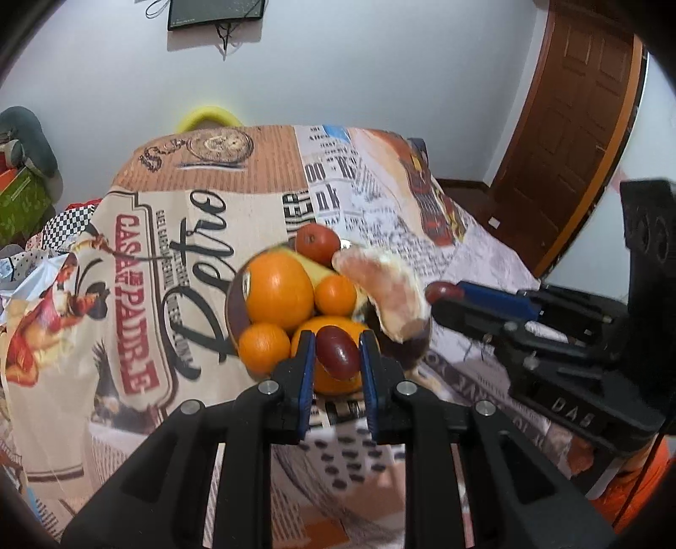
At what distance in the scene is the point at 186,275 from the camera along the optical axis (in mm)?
249

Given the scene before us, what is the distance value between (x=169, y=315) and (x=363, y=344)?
20.3cm

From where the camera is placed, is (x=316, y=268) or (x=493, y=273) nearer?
(x=316, y=268)

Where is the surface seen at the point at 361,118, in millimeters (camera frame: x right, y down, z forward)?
(119, -831, 1224)

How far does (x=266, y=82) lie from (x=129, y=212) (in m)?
1.008

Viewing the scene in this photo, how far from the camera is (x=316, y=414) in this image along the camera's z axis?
0.599 ft

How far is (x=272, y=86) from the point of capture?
3.084 ft

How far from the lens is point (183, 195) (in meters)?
0.326

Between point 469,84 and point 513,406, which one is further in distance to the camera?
point 469,84

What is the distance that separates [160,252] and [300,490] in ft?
0.971

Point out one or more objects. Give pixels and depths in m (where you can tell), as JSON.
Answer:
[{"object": "wooden door", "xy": [582, 127]}, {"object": "dark red jujube", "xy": [336, 351], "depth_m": 0.120}]

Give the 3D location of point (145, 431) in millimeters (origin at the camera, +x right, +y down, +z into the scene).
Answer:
(-156, 128, 136)

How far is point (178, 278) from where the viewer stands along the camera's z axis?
0.245m

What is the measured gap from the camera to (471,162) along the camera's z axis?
1764mm

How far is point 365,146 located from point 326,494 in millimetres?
542

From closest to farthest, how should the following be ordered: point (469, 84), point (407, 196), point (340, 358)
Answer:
point (340, 358) → point (407, 196) → point (469, 84)

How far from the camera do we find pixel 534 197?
4.992 ft

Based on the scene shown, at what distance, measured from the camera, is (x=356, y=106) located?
45.79 inches
